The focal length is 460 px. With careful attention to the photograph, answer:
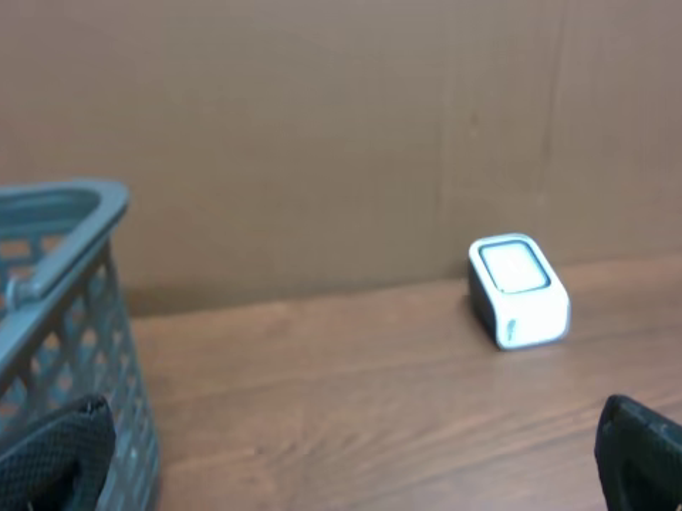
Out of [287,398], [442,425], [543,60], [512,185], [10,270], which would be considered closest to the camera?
[10,270]

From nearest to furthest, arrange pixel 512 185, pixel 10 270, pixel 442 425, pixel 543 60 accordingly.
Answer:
pixel 10 270
pixel 442 425
pixel 543 60
pixel 512 185

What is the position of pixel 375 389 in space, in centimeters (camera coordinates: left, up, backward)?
(-3.9, -15.1, -51.8)

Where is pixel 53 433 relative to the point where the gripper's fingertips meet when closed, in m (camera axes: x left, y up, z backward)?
(0.049, 0.004, 0.017)

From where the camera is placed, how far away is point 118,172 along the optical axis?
0.60 m

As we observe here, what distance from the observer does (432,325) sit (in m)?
0.60

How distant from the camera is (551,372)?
20.25 inches

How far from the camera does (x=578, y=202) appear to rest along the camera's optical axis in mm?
654

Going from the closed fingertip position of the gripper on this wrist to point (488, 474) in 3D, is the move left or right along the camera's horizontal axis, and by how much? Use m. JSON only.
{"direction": "right", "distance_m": 0.134}

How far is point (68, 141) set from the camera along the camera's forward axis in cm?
57.8

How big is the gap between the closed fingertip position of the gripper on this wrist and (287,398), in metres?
0.45

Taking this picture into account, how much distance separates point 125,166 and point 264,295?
10.27 inches

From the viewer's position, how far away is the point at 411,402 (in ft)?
1.63

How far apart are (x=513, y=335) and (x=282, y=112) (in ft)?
1.28

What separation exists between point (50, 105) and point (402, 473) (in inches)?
22.59

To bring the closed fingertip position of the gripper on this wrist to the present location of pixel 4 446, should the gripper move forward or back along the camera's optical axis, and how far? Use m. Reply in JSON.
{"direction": "back", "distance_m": 0.023}

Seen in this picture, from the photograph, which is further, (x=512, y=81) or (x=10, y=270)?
(x=512, y=81)

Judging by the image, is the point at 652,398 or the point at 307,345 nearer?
the point at 652,398

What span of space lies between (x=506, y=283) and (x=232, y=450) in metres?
0.36

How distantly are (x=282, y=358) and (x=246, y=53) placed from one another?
36.8 centimetres

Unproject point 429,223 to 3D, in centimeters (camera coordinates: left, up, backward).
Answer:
(-12.7, 4.5, -65.6)

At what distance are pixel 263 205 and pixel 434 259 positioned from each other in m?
0.26

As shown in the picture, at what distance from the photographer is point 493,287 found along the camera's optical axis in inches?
21.62

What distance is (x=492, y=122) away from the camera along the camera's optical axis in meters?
0.59

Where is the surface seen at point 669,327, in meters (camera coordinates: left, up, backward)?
(-0.406, -0.088, -0.557)

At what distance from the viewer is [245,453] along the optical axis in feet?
1.51

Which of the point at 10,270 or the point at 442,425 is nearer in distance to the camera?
the point at 10,270
